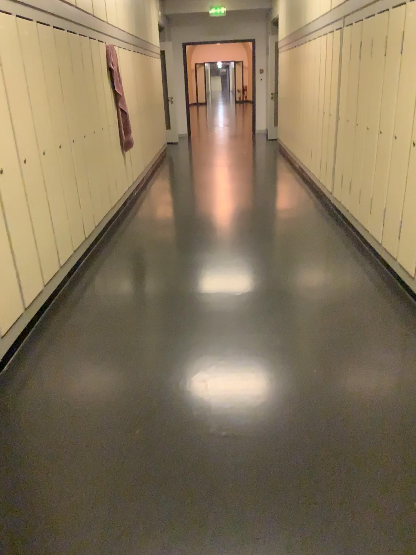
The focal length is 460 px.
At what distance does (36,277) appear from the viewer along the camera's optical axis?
111 inches

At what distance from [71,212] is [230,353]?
1814mm

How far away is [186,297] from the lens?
3180mm

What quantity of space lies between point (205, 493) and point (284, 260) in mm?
2322

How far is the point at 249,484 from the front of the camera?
5.60 ft

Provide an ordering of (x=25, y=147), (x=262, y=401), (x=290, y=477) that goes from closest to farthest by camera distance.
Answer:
1. (x=290, y=477)
2. (x=262, y=401)
3. (x=25, y=147)

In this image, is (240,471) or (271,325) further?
(271,325)

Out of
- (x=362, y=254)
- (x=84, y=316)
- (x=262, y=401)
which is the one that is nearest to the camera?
(x=262, y=401)

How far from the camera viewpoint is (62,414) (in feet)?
6.92

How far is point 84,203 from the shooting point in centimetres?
394

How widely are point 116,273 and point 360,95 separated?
2.45m

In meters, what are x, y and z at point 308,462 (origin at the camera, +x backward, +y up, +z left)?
(-1.79, -0.71, -0.38)

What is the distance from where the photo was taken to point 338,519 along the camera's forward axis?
156 centimetres

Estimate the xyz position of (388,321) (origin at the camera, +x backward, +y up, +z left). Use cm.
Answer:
(-278, -26, -108)

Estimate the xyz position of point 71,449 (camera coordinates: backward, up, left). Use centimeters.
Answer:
(-191, -70, 56)

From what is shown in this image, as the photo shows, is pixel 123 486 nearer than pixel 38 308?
Yes

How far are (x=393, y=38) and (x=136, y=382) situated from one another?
2.74 m

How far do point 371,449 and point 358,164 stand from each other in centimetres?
269

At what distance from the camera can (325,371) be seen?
2337 millimetres

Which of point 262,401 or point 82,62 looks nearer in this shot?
point 262,401

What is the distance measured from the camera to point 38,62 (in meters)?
2.95

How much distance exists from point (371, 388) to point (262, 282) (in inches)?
51.8

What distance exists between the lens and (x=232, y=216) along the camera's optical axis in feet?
16.1
